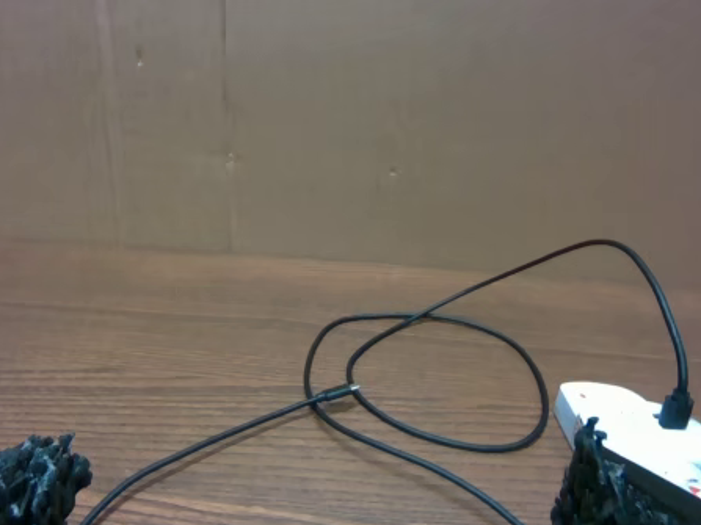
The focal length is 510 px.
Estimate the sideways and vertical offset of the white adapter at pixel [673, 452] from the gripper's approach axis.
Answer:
right by 7.6 in and down by 5.2 in
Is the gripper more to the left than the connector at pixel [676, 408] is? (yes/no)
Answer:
yes
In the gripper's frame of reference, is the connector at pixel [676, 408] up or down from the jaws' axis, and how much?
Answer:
down by 4.4 in
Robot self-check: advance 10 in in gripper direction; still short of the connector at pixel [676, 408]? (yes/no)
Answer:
no
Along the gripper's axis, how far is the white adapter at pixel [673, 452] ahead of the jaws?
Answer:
5.7 in
